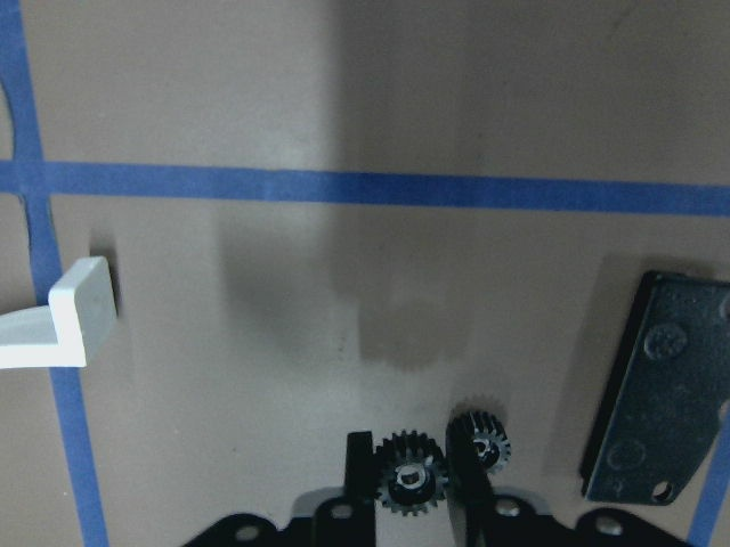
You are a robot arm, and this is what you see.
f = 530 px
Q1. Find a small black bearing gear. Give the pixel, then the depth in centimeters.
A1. 410,483, 13 cm

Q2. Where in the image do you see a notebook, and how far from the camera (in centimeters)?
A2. I'd need a view that shows the notebook, and this one doesn't.

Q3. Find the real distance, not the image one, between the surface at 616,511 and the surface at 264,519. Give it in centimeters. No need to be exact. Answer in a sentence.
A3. As the crow flies, the surface at 616,511 to the surface at 264,519 is 7 cm.

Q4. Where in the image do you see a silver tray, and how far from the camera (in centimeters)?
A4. I can't spot any silver tray.

